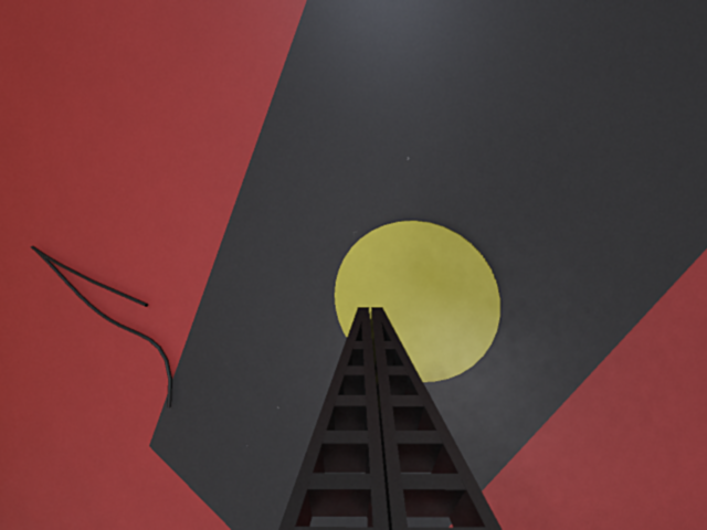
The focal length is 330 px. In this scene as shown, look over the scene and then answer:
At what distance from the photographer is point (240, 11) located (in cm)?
19.8

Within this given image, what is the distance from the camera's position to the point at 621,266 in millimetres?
148

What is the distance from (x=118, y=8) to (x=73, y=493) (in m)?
0.492

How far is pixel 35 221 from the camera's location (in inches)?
12.40

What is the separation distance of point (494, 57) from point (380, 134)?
0.061 m

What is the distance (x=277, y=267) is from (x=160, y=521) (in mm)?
298

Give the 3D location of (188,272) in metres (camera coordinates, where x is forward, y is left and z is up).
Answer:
(0.248, 0.126, -0.005)

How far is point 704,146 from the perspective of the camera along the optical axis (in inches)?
5.19

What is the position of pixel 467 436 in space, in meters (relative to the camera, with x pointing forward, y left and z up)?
(0.186, -0.064, -0.096)

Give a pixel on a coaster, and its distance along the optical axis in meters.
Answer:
[423,294], 0.178 meters

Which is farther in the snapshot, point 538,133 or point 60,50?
point 60,50

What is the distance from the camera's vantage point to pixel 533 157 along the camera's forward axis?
0.503 ft

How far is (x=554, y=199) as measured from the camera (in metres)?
0.153

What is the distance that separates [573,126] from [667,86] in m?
0.032

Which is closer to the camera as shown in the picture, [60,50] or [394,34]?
[394,34]

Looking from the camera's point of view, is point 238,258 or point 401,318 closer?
point 401,318

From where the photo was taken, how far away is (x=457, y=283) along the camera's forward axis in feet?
0.560

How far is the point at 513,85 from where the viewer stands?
152 millimetres
